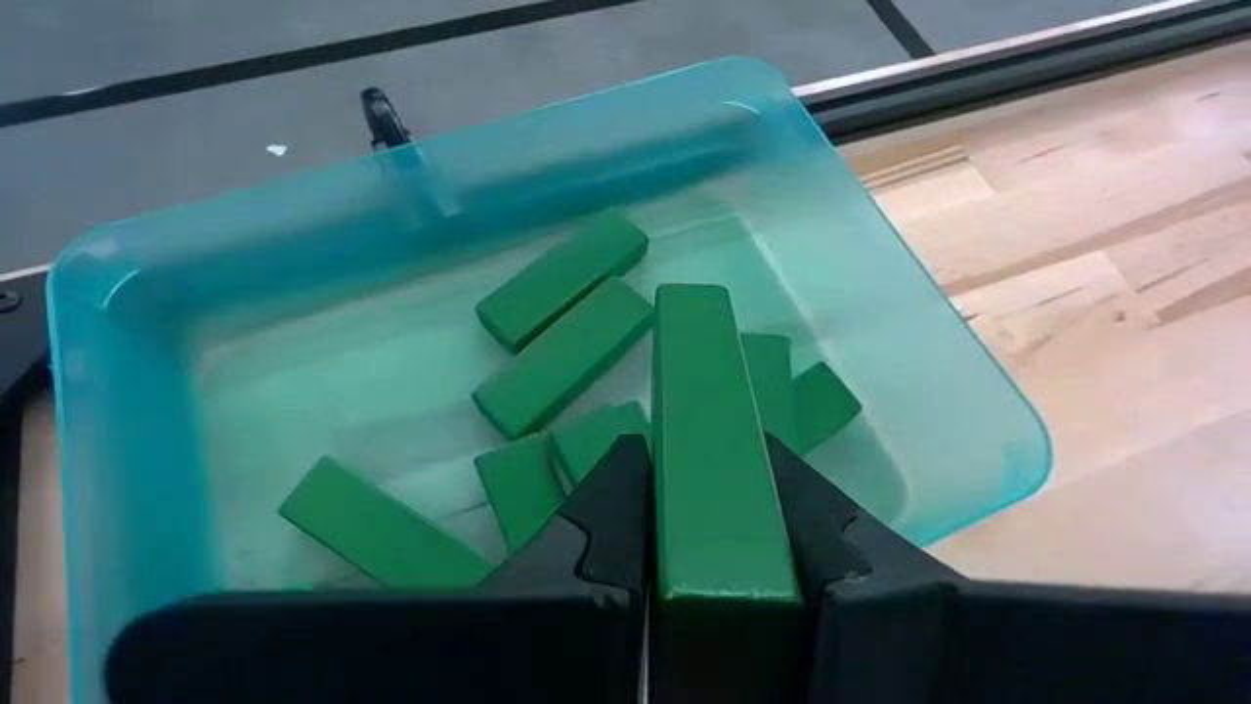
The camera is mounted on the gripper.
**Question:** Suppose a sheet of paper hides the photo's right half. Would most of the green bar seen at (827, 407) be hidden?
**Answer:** yes

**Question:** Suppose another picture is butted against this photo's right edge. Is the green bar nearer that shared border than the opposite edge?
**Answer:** yes

